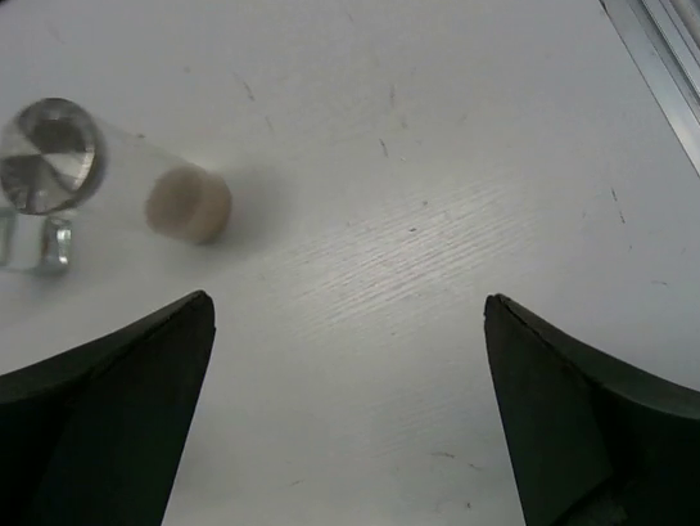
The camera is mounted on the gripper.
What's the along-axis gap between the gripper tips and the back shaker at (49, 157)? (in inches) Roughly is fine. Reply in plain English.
For the fingertips to be even with the back shaker at (49, 157), the arm must advance 5in.
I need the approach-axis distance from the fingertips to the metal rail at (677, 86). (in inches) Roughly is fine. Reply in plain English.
Along the gripper's pointing direction, the metal rail at (677, 86) lies ahead of the fingertips by 9in.
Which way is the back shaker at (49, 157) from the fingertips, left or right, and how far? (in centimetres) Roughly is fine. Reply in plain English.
To line the gripper up with the back shaker at (49, 157), it needs to move 18cm to the left.
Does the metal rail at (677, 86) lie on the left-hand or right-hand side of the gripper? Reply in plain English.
The lateral correction needed for the metal rail at (677, 86) is to the right.
